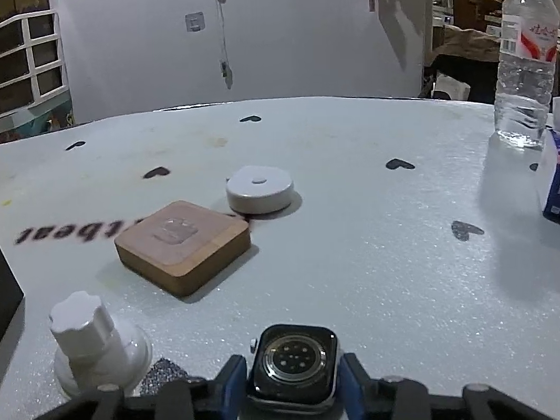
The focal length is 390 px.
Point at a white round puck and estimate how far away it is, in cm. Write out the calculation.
Location: (260, 188)
Edges: (226, 192), (294, 187)
Apparent size = √((294 − 226)² + (192 − 187)²) = 68 px
Real size ≈ 4.9 cm
Depth = focal length × real size / apparent size = 390 × 4.9 / 68 = 28.1 cm
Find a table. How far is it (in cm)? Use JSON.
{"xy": [392, 269], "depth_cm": 22.1}
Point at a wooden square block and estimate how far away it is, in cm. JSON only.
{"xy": [182, 246], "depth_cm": 22.4}
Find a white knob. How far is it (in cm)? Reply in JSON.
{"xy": [87, 338], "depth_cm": 15.0}
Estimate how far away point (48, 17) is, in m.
0.825
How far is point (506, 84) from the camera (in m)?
0.362
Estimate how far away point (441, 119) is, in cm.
44.9
